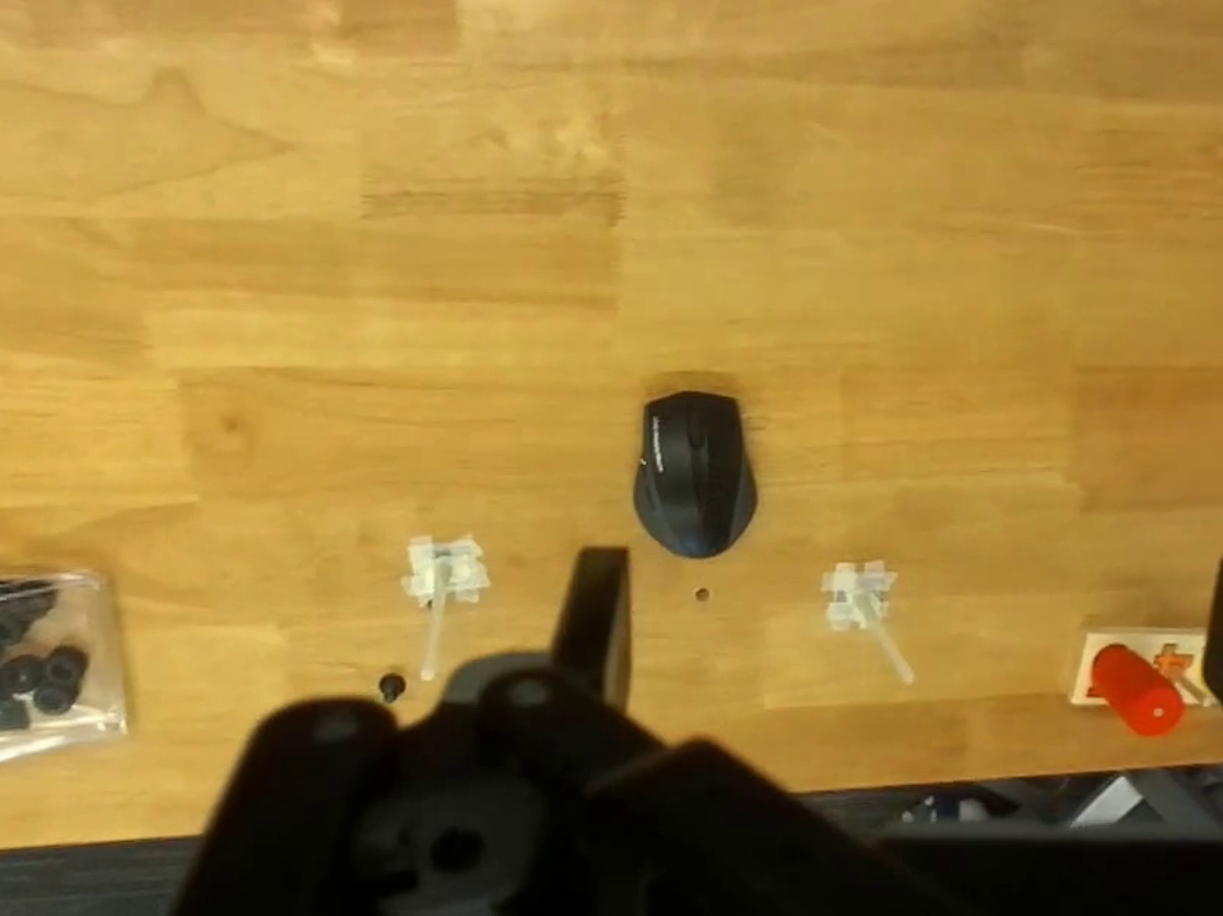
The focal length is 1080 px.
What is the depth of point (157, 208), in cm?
53.9
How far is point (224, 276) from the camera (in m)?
0.56
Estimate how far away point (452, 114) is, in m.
0.55
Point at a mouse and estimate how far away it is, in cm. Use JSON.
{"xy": [695, 486], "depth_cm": 60.1}
